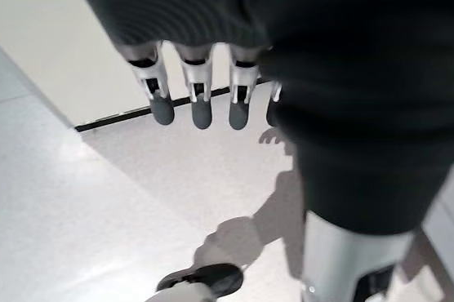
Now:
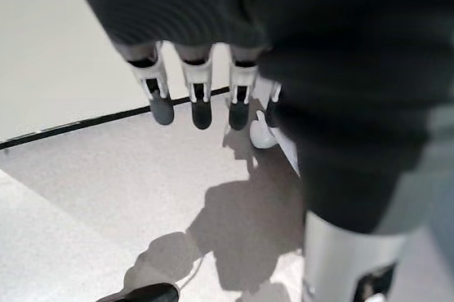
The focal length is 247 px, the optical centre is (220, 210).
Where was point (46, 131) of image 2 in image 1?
[128, 113]
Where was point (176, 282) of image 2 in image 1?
[241, 266]
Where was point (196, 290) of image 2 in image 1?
[260, 276]
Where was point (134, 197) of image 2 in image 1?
[204, 178]
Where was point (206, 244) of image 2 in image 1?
[272, 231]
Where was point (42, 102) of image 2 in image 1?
[129, 83]
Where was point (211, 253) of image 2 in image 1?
[277, 241]
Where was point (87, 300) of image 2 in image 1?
[159, 272]
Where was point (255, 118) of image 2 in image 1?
hidden
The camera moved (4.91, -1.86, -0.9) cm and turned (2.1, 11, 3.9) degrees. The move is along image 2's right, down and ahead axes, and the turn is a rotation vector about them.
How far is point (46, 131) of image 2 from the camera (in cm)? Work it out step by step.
Match in image 1: (128, 113)
Lens distortion: small
With the camera's turn undone = (128, 113) rotated by (-2.1, -11, -3.9) degrees = (64, 123)
Shift in x = 64 − 46 = 18 px
Pixels from centre = 64 − 220 = -156 px
Depth = (focal length × move right − pixels from centre × move ahead) / shift = (247 × 4.91 − (-156) × (-0.9)) / 18 = (1212.77 − 140.4) / 18 = 1072.37 / 18 = 59.6 cm
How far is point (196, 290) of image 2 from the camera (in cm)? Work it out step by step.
Match in image 1: (260, 276)
Lens distortion: small
With the camera's turn undone = (260, 276) rotated by (-2.1, -11, -3.9) degrees = (217, 284)
Shift in x = 217 − 196 = 21 px
Pixels from centre = 217 − 220 = -3 px
Depth = (focal length × move right − pixels from centre × move ahead) / shift = (247 × 4.91 − (-3) × (-0.9)) / 21 = (1212.77 − 2.7) / 21 = 1210.07 / 21 = 57.6 cm
